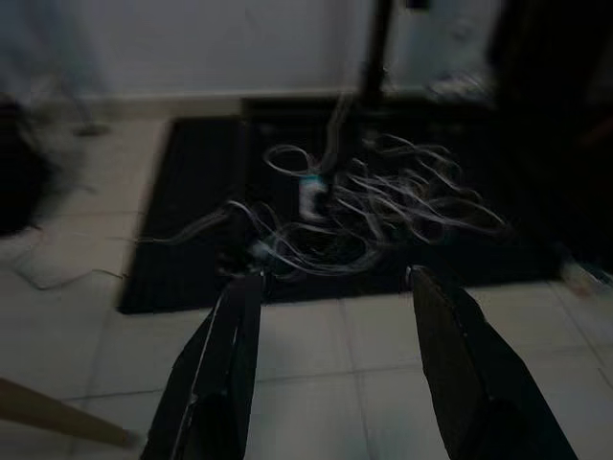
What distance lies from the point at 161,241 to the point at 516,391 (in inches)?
41.37

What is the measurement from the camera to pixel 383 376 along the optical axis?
0.81 m

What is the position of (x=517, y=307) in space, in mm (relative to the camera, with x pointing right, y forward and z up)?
(497, 910, -180)

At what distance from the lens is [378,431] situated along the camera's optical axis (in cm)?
73.6

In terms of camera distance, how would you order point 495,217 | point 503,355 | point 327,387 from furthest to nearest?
point 495,217
point 327,387
point 503,355

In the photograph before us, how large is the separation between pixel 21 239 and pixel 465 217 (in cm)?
121.4

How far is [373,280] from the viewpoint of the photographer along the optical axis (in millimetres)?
952

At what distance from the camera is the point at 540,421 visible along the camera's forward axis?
64 millimetres

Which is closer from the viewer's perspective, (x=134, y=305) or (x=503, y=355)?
(x=503, y=355)

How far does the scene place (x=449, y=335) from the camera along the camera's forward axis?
8.4 centimetres

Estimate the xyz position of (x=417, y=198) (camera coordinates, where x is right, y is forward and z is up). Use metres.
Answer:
(0.327, 1.143, 0.092)

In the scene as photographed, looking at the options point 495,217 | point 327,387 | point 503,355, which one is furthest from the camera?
point 495,217

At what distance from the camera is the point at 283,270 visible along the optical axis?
963 millimetres

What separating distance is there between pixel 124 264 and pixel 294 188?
50.9cm

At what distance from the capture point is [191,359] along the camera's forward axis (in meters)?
0.07

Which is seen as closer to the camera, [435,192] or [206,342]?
[206,342]

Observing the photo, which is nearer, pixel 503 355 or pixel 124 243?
pixel 503 355

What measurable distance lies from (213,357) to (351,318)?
2.774ft

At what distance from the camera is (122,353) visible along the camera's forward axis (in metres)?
0.84

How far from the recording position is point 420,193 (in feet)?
3.81

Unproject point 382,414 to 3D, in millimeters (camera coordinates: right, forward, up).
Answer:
(149, 757, -359)

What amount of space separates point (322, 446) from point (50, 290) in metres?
0.72

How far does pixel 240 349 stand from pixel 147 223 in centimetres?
108.1
